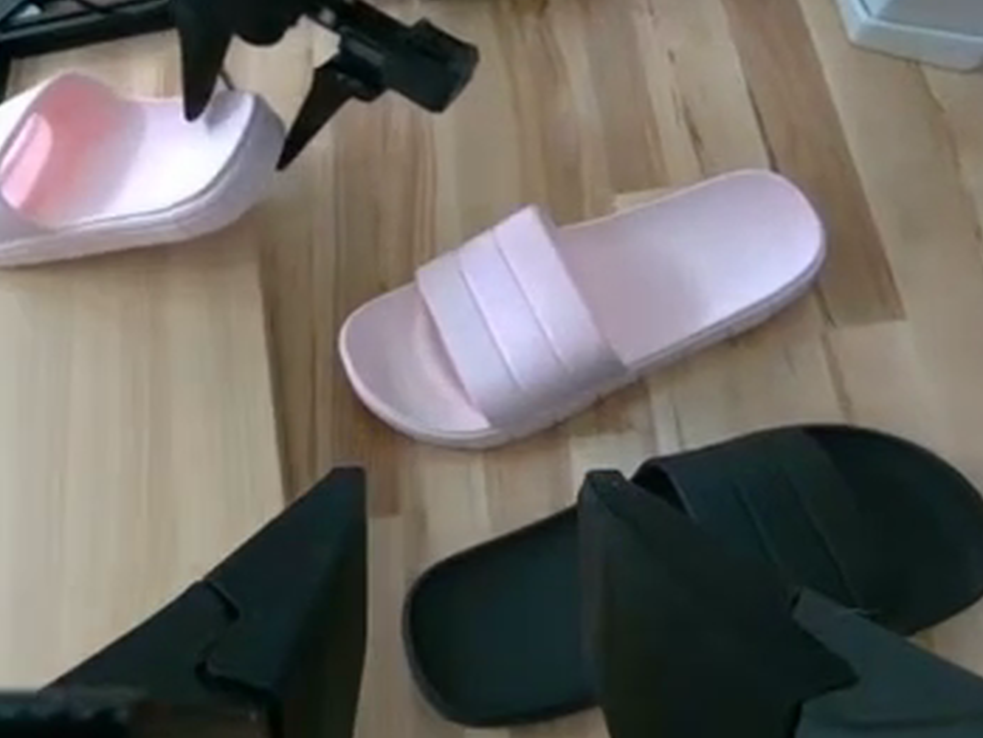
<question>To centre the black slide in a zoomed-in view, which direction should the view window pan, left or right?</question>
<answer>right</answer>
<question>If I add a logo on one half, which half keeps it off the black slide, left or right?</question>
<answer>left</answer>
